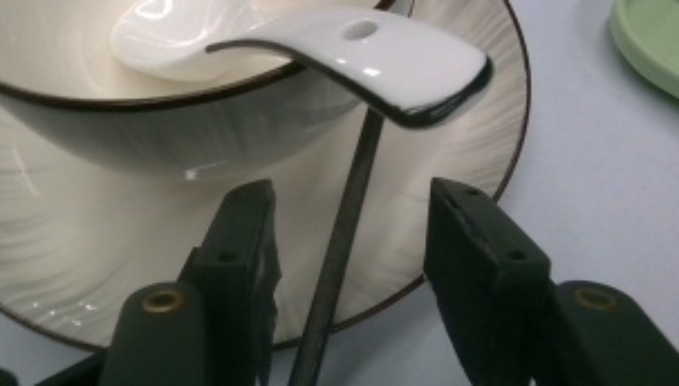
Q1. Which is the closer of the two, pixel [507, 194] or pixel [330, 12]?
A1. pixel [330, 12]

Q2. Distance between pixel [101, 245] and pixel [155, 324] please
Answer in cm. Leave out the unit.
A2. 8.9

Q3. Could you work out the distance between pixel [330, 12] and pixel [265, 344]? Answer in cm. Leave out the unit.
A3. 5.8

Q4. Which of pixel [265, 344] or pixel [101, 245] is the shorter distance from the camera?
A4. pixel [265, 344]

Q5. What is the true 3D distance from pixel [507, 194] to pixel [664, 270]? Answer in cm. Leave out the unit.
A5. 4.8

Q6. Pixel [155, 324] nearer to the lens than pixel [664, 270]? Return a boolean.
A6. True

